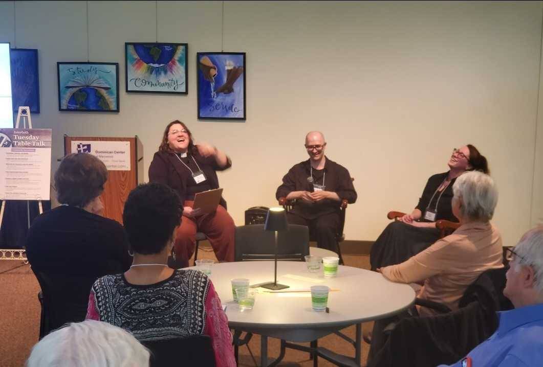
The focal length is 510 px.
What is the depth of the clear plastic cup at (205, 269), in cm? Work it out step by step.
Edge pixels: (195, 264), (213, 264)
Real span ≈ 9.3 cm
Apparent span = 213 - 195 = 18 px
Distance from the camera = focal length × real span / apparent span = 510 × 9.3 / 18 = 263.5 cm
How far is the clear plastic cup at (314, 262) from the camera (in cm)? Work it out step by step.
Edge pixels: (313, 255), (313, 272)
Real span ≈ 9.0 cm
Apparent span = 272 - 255 = 17 px
Distance from the camera = focal length × real span / apparent span = 510 × 9.0 / 17 = 270.0 cm
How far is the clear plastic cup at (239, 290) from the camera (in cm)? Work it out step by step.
Edge pixels: (237, 278), (237, 302)
Real span ≈ 9.5 cm
Apparent span = 302 - 278 = 24 px
Distance from the camera = focal length × real span / apparent span = 510 × 9.5 / 24 = 201.9 cm
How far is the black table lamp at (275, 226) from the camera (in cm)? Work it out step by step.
Edge pixels: (273, 206), (275, 290)
Real span ≈ 38.2 cm
Apparent span = √((275 - 273)² + (290 - 206)²) = 84 px
Distance from the camera = focal length × real span / apparent span = 510 × 38.2 / 84 = 231.9 cm
